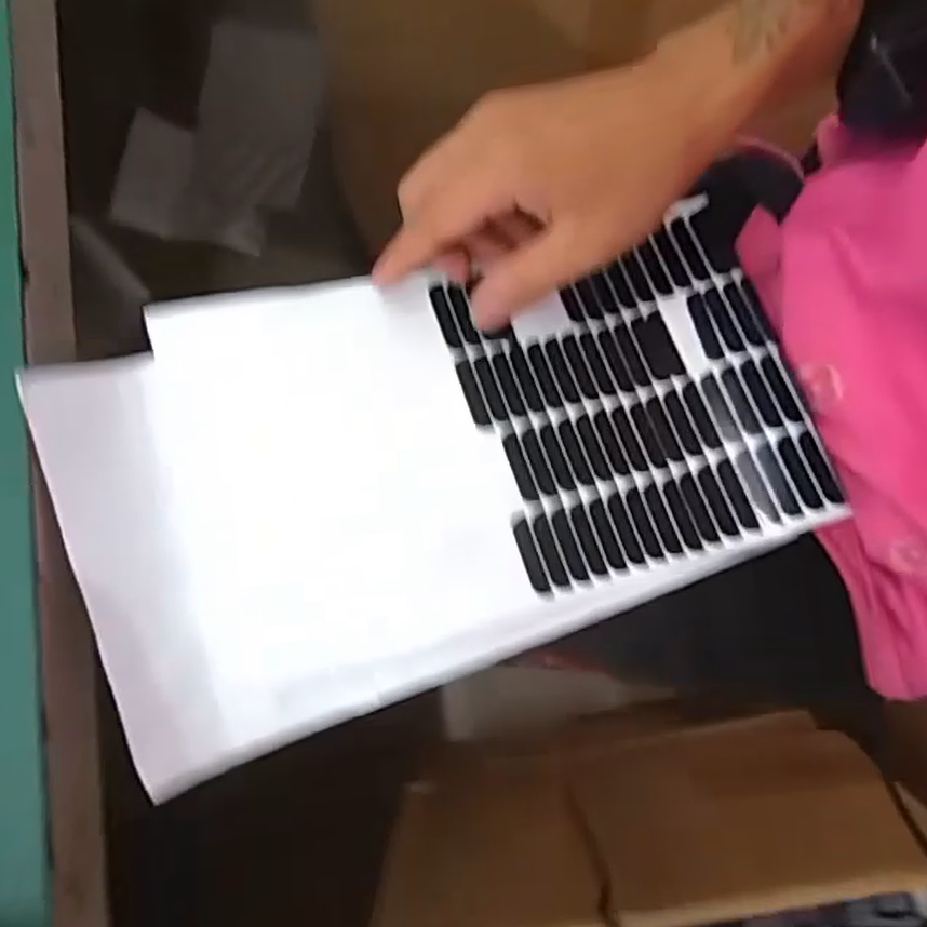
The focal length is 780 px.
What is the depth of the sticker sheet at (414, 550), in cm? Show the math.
Opposite edges: (79, 588), (760, 305)
Real size ≈ 32.3 cm
Size in pixels = √((760 − 79)² + (588 − 305)²) = 737 px
Distance = focal length × real size / size in pixels = 780 × 32.3 / 737 = 34.2 cm
